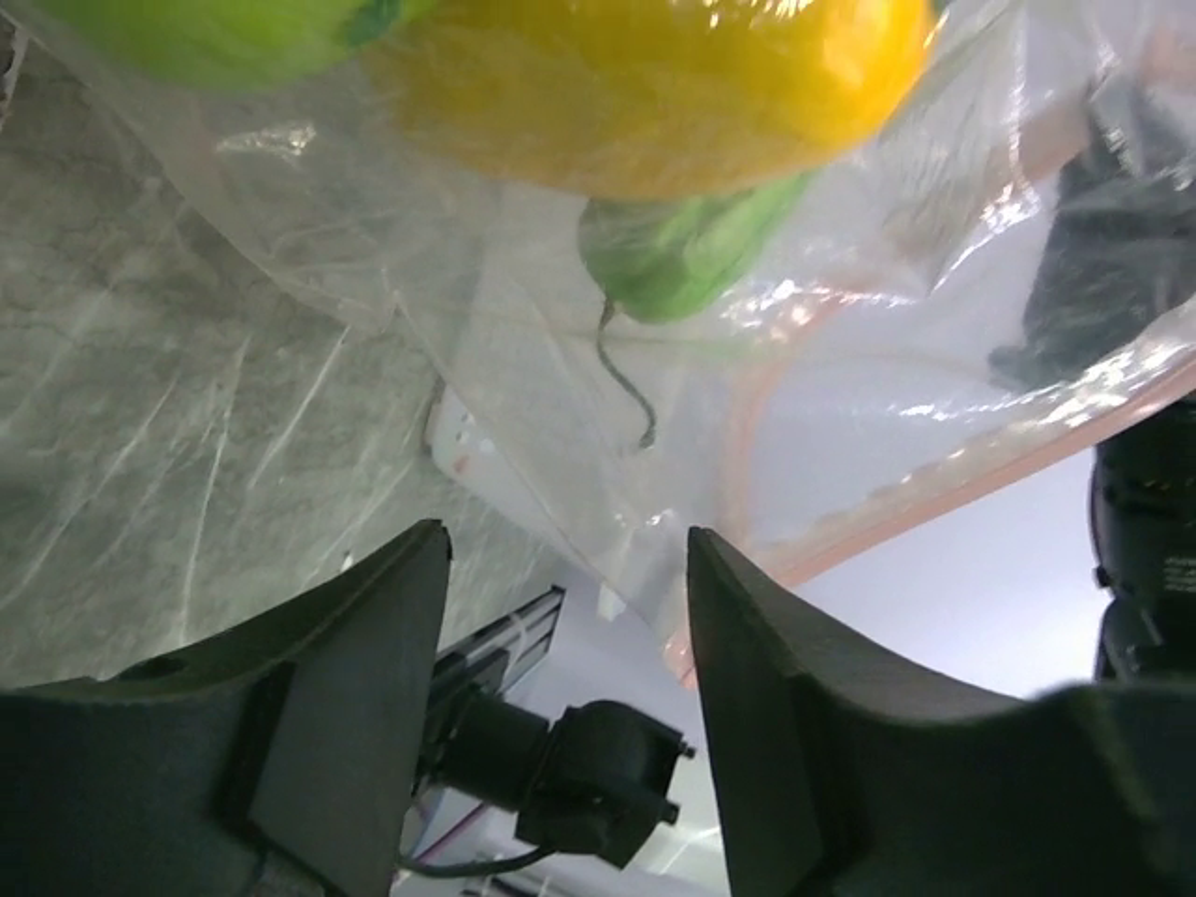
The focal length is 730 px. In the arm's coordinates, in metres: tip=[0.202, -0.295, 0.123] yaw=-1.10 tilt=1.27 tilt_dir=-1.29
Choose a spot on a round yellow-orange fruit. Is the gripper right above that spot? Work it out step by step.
Round yellow-orange fruit: pixel (815, 85)
Going straight down, the gripper lands at: (119, 402)
Offset right in the picture ≈ 0.041 m
Offset up in the picture ≈ 0.079 m
Picture right, in the arm's axes = (cos(yaw), sin(yaw)) = (cos(-1.10), sin(-1.10)) = (0.454, -0.891)
Picture up, in the arm's axes = (-sin(yaw), cos(yaw)) = (0.891, 0.454)
Move = offset right * picture right + offset up * picture up = 0.041 * (0.454, -0.891) + 0.079 * (0.891, 0.454) = (0.089, -0.001) m
New position = tip + move = (0.202, -0.295) + (0.089, -0.001) = (0.291, -0.296) m
Distance to move = sqrt(0.089^2 + (-0.001)^2) = 0.089 m
Lined up (within 0.02 m)? 0.089 >= 0.02, so no
